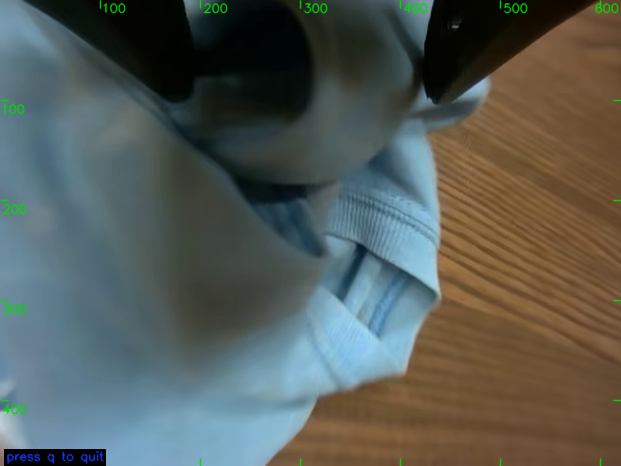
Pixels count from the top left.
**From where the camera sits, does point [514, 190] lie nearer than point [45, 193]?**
No

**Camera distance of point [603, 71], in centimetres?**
24.4

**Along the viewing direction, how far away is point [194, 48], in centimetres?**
9.9

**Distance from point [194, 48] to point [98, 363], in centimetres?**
12.1

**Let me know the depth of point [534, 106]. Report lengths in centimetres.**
22.6

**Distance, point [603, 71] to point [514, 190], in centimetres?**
10.2

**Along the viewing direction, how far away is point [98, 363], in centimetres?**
15.7

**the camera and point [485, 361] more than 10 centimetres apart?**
Yes

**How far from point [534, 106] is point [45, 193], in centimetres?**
23.8

